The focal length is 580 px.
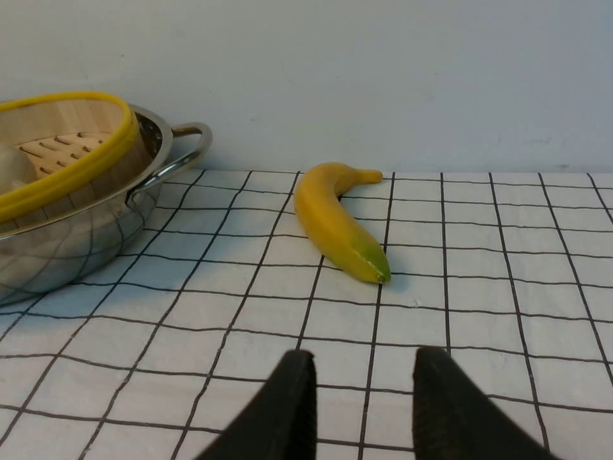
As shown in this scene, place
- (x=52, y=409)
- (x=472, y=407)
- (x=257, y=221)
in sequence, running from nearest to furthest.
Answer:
(x=472, y=407), (x=52, y=409), (x=257, y=221)

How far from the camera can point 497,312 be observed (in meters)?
0.39

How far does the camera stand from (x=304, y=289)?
1.401 feet

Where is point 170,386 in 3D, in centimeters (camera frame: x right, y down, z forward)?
(-8.1, 9.3, 35.1)

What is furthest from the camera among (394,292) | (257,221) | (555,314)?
(257,221)

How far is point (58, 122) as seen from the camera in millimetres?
568

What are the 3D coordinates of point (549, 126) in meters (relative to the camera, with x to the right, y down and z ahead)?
(0.234, -0.099, 0.546)

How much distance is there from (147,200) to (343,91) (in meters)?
0.21

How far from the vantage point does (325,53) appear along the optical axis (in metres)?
0.53

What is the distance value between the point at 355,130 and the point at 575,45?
0.692 feet

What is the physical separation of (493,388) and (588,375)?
0.06 meters

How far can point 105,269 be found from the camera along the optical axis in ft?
1.53

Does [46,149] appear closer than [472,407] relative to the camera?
No

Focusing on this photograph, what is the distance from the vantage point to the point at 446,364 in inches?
4.13

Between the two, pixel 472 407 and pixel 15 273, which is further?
pixel 15 273

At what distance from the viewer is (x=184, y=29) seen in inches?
21.17

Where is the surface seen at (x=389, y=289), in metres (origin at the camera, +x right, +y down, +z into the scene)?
(0.061, 0.044, 0.419)

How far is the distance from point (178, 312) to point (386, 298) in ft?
0.48

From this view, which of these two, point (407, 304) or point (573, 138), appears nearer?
point (407, 304)

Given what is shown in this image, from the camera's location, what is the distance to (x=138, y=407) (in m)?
0.34

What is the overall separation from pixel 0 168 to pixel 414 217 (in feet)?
1.08

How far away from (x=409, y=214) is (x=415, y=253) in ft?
0.21

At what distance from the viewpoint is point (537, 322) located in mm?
376
